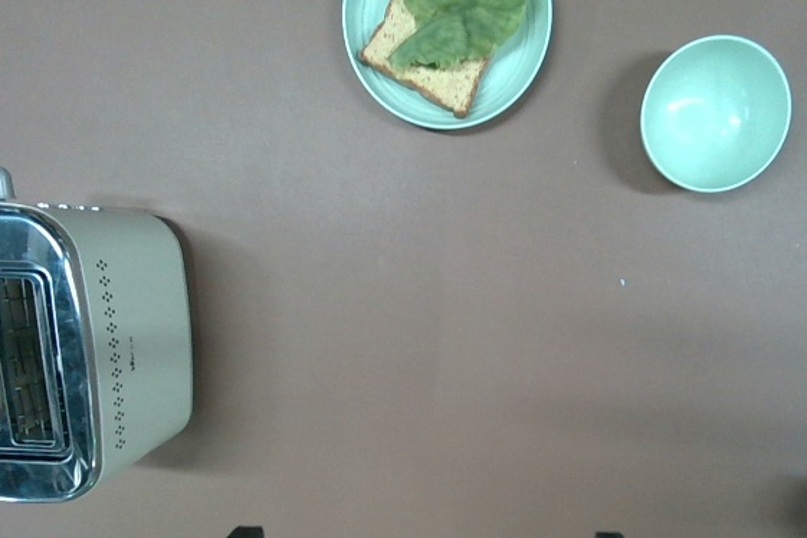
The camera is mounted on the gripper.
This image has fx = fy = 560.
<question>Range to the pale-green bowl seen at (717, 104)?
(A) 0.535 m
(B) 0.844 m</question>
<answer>A</answer>
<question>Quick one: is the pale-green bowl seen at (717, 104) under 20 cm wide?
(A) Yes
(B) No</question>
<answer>A</answer>
